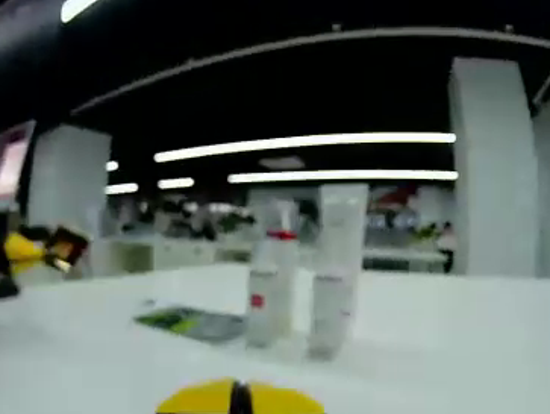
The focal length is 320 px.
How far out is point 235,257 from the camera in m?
3.116

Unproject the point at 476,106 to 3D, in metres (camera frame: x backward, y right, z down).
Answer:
(-2.386, 1.810, -0.936)

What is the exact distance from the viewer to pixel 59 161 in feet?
12.928

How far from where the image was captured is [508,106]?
7.408 feet

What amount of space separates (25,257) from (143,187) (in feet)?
17.629

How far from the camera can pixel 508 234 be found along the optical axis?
86.31 inches

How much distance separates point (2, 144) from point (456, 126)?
11.077ft

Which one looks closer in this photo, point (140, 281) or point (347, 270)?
point (347, 270)

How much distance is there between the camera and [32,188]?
3895mm

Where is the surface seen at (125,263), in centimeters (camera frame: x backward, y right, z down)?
(-335.0, -170.5, 61.7)

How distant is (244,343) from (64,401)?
21.5 centimetres

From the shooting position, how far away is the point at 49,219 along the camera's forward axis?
12.361 feet

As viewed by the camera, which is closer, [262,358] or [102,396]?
[102,396]

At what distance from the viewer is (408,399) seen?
0.206 meters

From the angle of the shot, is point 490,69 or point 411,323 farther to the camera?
point 490,69

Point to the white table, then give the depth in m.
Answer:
(494, 364), 0.249 m

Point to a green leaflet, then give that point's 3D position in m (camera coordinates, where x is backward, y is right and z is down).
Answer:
[194, 320], at (-0.415, -0.110, 0.156)

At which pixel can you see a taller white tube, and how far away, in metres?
[343,229], 0.378 metres

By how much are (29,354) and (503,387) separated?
1.490 feet

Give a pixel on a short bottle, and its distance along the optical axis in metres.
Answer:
[329, 316], 0.310 metres

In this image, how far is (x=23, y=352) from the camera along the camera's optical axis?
228mm
